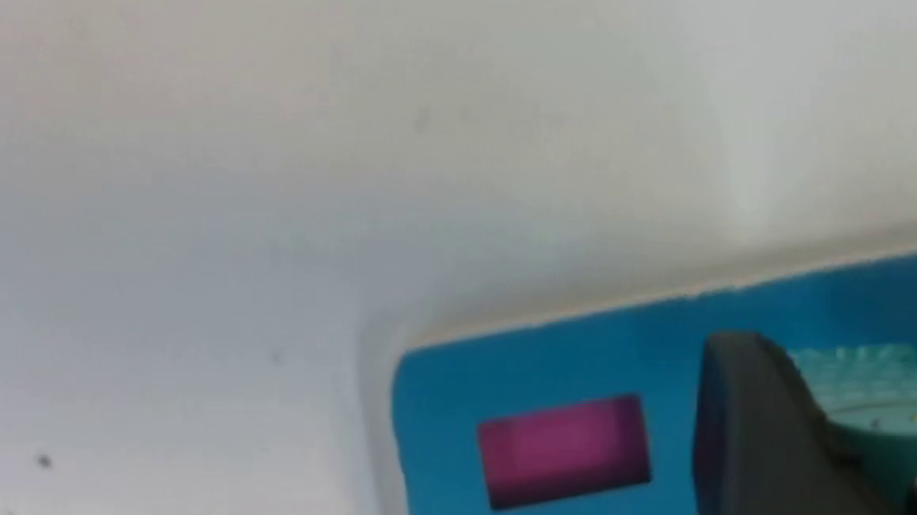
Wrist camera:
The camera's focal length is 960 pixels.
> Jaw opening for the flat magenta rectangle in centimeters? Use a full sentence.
Edge to edge, the flat magenta rectangle spans 1.2 cm.
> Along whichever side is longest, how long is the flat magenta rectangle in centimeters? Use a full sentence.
The physical length of the flat magenta rectangle comes to roughly 2.3 cm.
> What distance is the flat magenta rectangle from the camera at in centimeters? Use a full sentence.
Along the camera's viewing axis, the flat magenta rectangle is 13.1 cm out.
